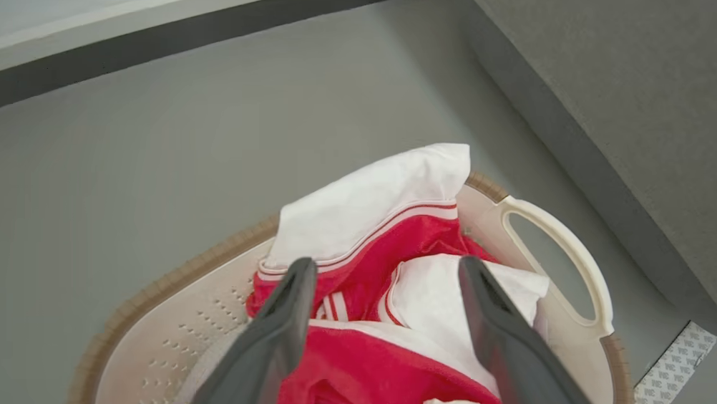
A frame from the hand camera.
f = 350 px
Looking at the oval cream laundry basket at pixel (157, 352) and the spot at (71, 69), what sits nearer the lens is the oval cream laundry basket at pixel (157, 352).
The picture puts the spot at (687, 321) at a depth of 38.4 cm.
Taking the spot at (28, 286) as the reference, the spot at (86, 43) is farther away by 7.8 cm.
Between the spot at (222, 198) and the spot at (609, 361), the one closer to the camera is the spot at (609, 361).
